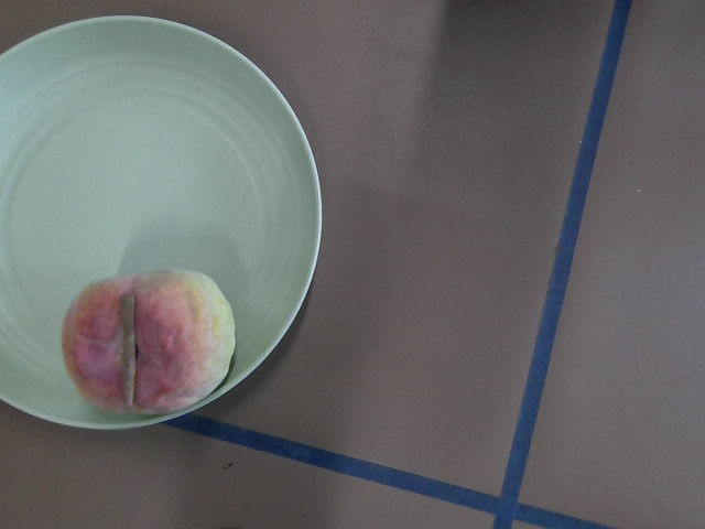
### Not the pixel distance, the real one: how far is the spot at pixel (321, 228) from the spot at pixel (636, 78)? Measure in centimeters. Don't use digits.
twenty-one centimetres

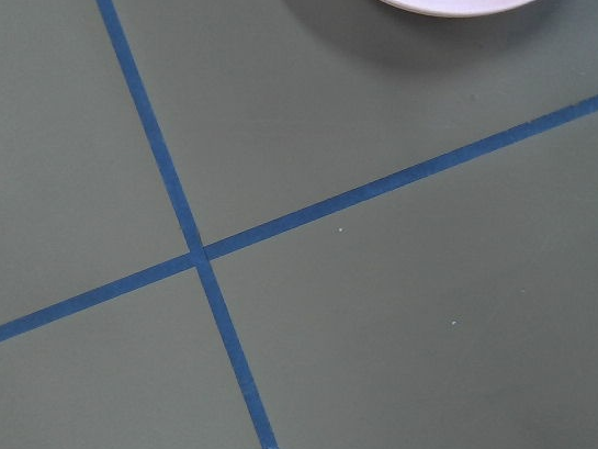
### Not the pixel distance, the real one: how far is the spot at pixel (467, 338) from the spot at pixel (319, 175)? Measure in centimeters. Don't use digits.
fourteen centimetres

